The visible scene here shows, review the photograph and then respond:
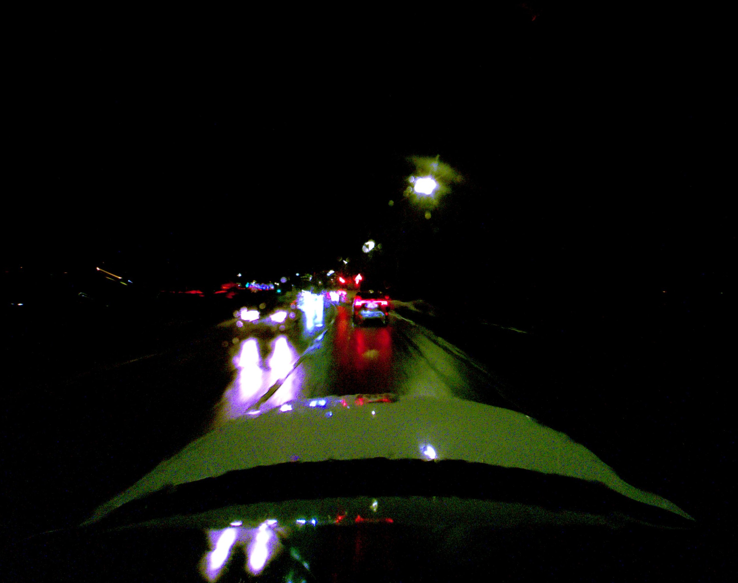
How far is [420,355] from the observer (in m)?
6.52

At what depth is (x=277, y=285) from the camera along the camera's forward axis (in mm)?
23735

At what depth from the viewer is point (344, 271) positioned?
59624mm

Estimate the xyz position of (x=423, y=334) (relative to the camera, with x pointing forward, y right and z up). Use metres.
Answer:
(9.46, 1.70, -1.51)

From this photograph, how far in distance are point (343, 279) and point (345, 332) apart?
22470mm

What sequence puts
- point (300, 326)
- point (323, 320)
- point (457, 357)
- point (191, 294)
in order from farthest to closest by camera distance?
1. point (191, 294)
2. point (323, 320)
3. point (300, 326)
4. point (457, 357)

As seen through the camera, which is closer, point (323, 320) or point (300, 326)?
point (300, 326)

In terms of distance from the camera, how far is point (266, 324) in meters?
11.3

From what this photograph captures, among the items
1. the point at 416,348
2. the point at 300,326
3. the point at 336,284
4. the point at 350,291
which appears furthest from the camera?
the point at 336,284

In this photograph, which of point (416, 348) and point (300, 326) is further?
point (300, 326)

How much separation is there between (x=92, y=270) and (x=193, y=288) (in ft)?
23.3

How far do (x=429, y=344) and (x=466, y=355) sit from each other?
161cm

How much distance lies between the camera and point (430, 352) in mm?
6744

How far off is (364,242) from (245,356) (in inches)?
1300

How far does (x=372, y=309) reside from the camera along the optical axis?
41.0ft

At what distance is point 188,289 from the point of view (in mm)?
18871

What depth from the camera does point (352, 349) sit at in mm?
7149

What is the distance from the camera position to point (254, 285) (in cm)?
4005

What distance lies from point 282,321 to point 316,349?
4597 millimetres

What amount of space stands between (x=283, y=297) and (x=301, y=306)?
0.95m

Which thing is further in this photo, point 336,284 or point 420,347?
point 336,284

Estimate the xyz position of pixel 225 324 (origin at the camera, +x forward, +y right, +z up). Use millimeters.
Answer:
(11808, -6364, -1479)

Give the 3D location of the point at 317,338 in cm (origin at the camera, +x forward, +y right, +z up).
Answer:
(909, -185, -156)
